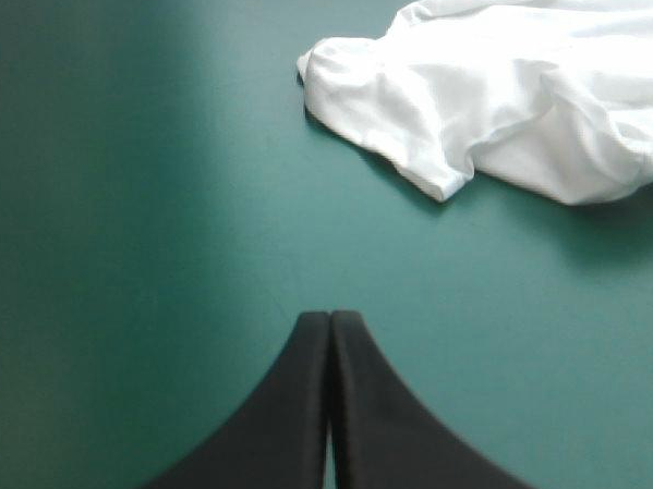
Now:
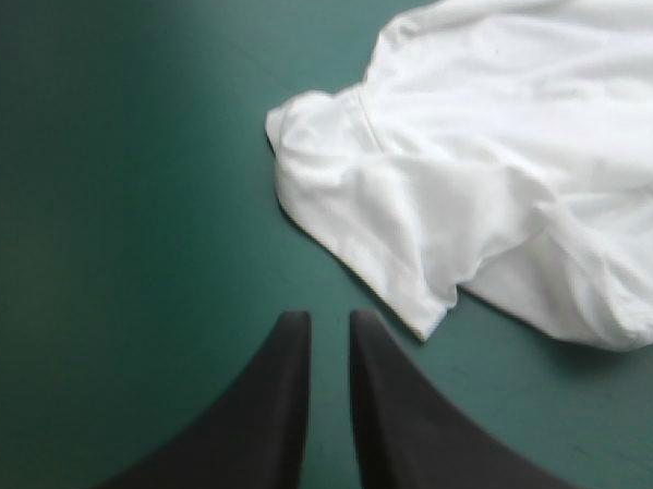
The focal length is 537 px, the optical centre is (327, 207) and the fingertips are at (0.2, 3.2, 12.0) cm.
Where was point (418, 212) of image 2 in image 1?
[435, 105]
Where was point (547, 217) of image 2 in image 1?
[553, 79]
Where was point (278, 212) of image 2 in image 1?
[307, 124]
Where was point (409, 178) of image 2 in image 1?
[426, 80]
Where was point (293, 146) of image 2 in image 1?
[322, 56]
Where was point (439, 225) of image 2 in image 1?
[455, 110]
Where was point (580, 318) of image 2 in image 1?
[589, 164]
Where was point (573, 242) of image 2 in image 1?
[579, 95]
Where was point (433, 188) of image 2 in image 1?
[448, 83]
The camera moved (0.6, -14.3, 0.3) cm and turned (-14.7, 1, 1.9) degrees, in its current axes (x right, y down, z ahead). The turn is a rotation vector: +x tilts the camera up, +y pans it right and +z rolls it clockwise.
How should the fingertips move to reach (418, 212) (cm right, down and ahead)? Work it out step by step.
Same point in image 1: (435, 105)
Lens distortion: small
Corrected for the turn = (435, 105) rotated by (14.7, -1, -1.9) degrees = (428, -52)
Disparity in y = -52 - 212 = -264 px
Pixels from centre = -52 - 207 = -259 px
Depth = (focal length · move down - pixels from centre · move ahead) / disparity = (537 · (-14.3) - (-259) · 0.3) / (-264) = (-7679.1 - (-77.7)) / (-264) = -7601.4 / (-264) = 28.8 cm
Right of the camera = (x - centre x) · depth / focal length = (418 - 327) · 28.8 / 537 = 4.9 cm
Down from the camera = (y - centre y) · depth / focal length = (212 - 207) · 28.8 / 537 = 0.3 cm
Offset = (right, down, depth) - fingertips = (4.9, 0.3, 28.8) - (0.2, 3.2, 12.0) = (4.7, -2.9, 16.8) cm
If I closed now, would that point be between the fingertips? no
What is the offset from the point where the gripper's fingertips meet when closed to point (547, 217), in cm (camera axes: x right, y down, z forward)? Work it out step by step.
Same point in image 1: (553, 79)
Lens distortion: small
Corrected for the turn = (553, 79) rotated by (14.7, -1, -1.9) degrees = (558, -87)
Disparity in y = -87 - 217 = -304 px
Pixels from centre = -87 - 207 = -294 px
Depth = (focal length · move down - pixels from centre · move ahead) / disparity = (537 · (-14.3) - (-294) · 0.3) / (-304) = (-7679.1 - (-88.2)) / (-304) = -7590.9 / (-304) = 25.0 cm
Right of the camera = (x - centre x) · depth / focal length = (547 - 327) · 25.0 / 537 = 10.2 cm
Down from the camera = (y - centre y) · depth / focal length = (217 - 207) · 25.0 / 537 = 0.5 cm
Offset = (right, down, depth) - fingertips = (10.2, 0.5, 25.0) - (0.2, 3.2, 12.0) = (10.0, -2.7, 13.0) cm
If I closed now, would that point be between the fingertips? no
